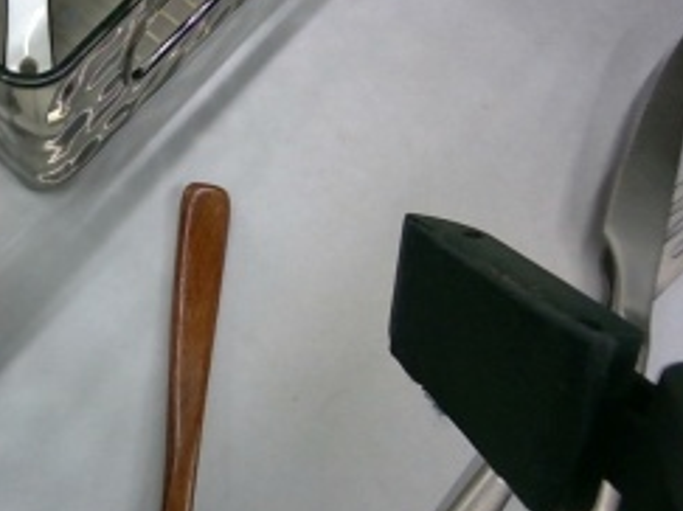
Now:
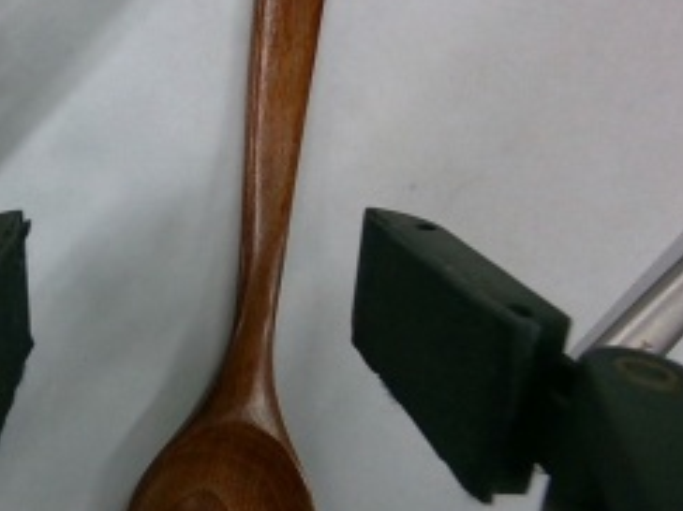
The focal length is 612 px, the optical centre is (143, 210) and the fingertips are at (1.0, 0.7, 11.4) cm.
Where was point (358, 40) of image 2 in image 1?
[250, 290]
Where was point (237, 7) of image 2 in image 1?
[163, 267]
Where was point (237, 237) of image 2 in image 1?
[163, 443]
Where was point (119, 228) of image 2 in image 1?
[75, 436]
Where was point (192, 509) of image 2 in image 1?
out of view
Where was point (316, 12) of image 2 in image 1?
[217, 273]
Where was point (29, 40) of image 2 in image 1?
[13, 292]
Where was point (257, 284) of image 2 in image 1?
[177, 483]
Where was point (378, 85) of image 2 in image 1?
[265, 323]
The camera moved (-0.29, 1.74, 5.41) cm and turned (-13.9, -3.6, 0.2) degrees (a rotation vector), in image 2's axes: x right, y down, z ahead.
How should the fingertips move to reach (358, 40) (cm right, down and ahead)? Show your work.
Same point in image 1: (250, 290)
Lens distortion: small
Without the rotation = (250, 290) rotated by (13.9, 3.6, -0.2) degrees = (290, 140)
Disparity in y = 140 − 40 = 100 px
Pixels from centre = 140 − 210 = -70 px
Depth = (focal length × move down − pixels from centre × move ahead) ÷ disparity = (612 × 1.74 − (-70) × 5.41) ÷ 100 = (1064.88 − (-378.7)) ÷ 100 = 1443.58 ÷ 100 = 14.4 cm
Right of the camera = (x − centre x) × depth ÷ focal length = (358 − 143) × 14.4 ÷ 612 = 5.1 cm
Down from the camera = (y − centre y) × depth ÷ focal length = (40 − 210) × 14.4 ÷ 612 = -4.0 cm
Offset = (right, down, depth) − fingertips = (5.1, -4.0, 14.4) − (1.0, 0.7, 11.4) = (4.1, -4.7, 3.0) cm
Between the fingers? no
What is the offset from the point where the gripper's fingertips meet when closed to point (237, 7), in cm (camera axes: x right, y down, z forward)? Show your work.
Same point in image 1: (163, 267)
Lens distortion: small
Without the rotation = (163, 267) rotated by (13.9, 3.6, -0.2) degrees = (202, 117)
Disparity in y = 117 − 7 = 110 px
Pixels from centre = 117 − 210 = -93 px
Depth = (focal length × move down − pixels from centre × move ahead) ÷ disparity = (612 × 1.74 − (-93) × 5.41) ÷ 110 = (1064.88 − (-503.13)) ÷ 110 = 1568.01 ÷ 110 = 14.3 cm
Right of the camera = (x − centre x) × depth ÷ focal length = (237 − 143) × 14.3 ÷ 612 = 2.2 cm
Down from the camera = (y − centre y) × depth ÷ focal length = (7 − 210) × 14.3 ÷ 612 = -4.7 cm
Offset = (right, down, depth) − fingertips = (2.2, -4.7, 14.3) − (1.0, 0.7, 11.4) = (1.2, -5.4, 2.9) cm
Between the fingers? no
